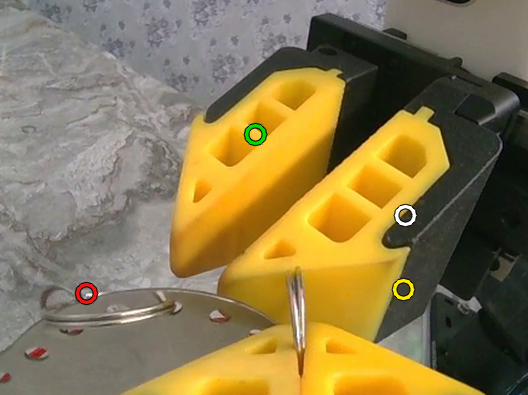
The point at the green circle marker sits 12.2 centimetres from the camera.
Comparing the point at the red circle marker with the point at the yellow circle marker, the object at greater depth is the point at the red circle marker.
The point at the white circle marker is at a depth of 9.9 centimetres.
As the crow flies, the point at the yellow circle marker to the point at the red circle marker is 29.9 centimetres.
